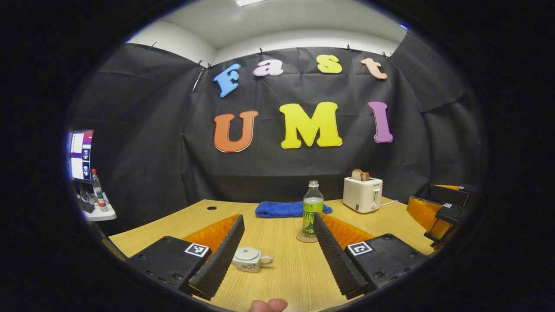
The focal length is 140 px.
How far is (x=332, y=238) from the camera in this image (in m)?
0.088

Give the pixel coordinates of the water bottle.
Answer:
[312,209]

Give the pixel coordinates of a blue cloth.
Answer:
(282, 209)

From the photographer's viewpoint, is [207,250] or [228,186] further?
[228,186]

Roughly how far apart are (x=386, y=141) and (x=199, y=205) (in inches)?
45.69

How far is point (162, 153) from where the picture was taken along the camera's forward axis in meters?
0.654

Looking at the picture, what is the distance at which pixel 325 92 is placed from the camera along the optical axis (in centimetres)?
72.4

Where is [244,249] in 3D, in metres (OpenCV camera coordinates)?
(-0.069, 0.209, 0.221)

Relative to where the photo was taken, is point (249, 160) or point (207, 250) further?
point (249, 160)

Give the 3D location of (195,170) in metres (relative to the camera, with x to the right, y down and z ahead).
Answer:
(-0.559, 0.081, 0.813)

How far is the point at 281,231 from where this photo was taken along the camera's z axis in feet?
1.348

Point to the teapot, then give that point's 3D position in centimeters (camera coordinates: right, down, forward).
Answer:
(248, 259), at (-5.6, 21.0, 18.9)

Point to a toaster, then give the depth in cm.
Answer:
[362,194], 44.9 cm

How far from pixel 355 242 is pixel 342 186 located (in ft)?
2.240

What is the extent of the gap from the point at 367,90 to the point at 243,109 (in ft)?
2.759

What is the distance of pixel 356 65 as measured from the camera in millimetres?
682

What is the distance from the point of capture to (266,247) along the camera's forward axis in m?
0.313

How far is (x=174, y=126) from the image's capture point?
28.97 inches

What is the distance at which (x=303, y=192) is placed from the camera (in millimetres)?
711

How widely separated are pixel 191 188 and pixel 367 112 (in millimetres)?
1274

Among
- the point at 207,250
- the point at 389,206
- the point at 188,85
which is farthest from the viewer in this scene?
the point at 188,85
